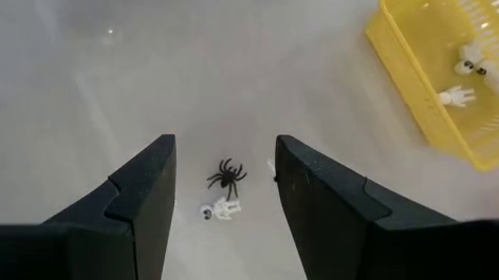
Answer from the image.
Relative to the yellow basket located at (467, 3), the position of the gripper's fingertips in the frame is lower.
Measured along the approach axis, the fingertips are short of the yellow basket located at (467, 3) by 0.221 m.
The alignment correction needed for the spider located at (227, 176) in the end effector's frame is 0.012 m to the right and 0.114 m down.
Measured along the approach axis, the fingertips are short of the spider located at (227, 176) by 0.158 m.
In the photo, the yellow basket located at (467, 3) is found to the right of the gripper.
